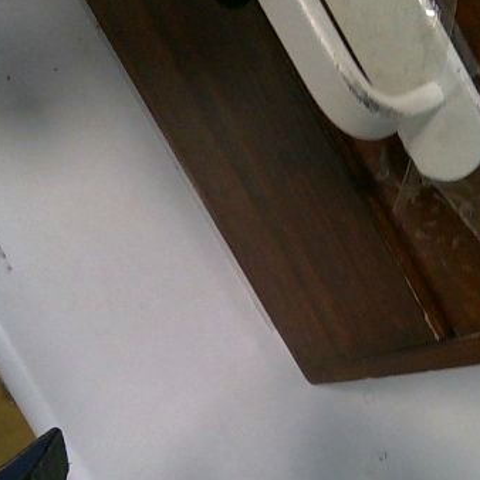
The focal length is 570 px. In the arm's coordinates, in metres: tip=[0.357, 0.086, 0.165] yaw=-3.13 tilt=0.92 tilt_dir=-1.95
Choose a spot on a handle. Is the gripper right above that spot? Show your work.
Handle: at (431, 104)
Where the gripper would land: (79, 470)
Gap right in the image ≈ 0.051 m
Gap up in the image ≈ 0.093 m
Image right, in the arm's axes = (cos(yaw), sin(yaw)) = (cos(-3.13), sin(-3.13)) = (-1.000, -0.012)
Image up, in the arm's axes = (-sin(yaw), cos(yaw)) = (0.012, -1.000)
Move = gap right · image right + gap up · image up = 0.051 · (-1.000, -0.012) + 0.093 · (0.012, -1.000) = (-0.050, -0.094) m
New position = tip + move = (0.357, 0.086) + (-0.050, -0.094) = (0.307, -0.008) m
Length of the move = √((-0.050)² + (-0.094)²) = 0.106 m
Lined up (within 0.02 m)? 0.106 ≥ 0.02, so no
